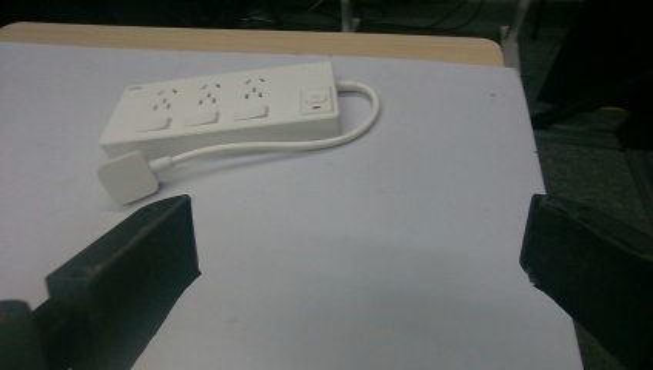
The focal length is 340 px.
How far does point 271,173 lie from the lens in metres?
0.283

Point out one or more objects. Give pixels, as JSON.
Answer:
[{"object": "short white cord", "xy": [308, 142]}]

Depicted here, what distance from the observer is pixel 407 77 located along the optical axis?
34.7cm

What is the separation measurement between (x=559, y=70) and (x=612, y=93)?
6.12 inches

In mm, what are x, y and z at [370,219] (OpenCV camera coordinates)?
(32, 26, 245)

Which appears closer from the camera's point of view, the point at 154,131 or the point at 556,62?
the point at 154,131

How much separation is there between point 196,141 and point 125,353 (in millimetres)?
251

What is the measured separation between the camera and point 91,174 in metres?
0.301

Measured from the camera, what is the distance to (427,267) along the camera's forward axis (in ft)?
0.718

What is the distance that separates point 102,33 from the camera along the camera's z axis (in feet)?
1.750

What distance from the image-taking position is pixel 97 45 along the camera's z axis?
19.87 inches

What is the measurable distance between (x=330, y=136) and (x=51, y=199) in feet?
0.808

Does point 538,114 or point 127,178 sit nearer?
point 127,178

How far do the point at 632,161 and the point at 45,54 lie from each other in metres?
1.453

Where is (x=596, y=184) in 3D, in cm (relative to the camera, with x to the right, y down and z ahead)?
(81.2, 0.0, 99.6)

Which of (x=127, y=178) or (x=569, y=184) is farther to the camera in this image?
(x=569, y=184)

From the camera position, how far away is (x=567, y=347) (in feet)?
0.602

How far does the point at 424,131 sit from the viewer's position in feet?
0.973
